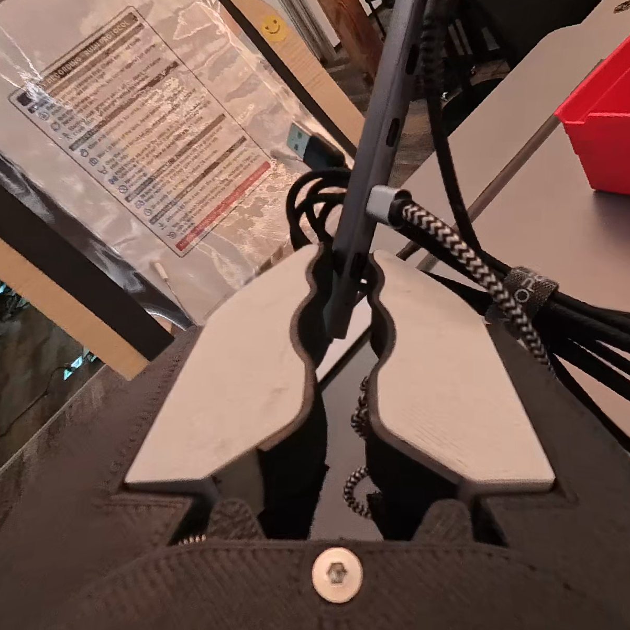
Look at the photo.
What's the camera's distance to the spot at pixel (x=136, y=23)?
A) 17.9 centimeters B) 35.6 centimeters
B) 35.6 centimeters
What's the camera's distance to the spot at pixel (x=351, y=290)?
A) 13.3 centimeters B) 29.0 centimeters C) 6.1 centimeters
A) 13.3 centimeters
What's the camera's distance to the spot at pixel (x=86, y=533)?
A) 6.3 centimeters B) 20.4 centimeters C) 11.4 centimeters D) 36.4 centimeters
A) 6.3 centimeters
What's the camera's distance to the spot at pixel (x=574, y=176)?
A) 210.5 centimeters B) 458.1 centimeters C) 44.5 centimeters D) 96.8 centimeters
C) 44.5 centimeters
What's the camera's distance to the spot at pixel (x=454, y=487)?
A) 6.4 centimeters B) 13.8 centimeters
A) 6.4 centimeters
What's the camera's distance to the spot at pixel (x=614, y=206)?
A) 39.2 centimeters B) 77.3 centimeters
A) 39.2 centimeters
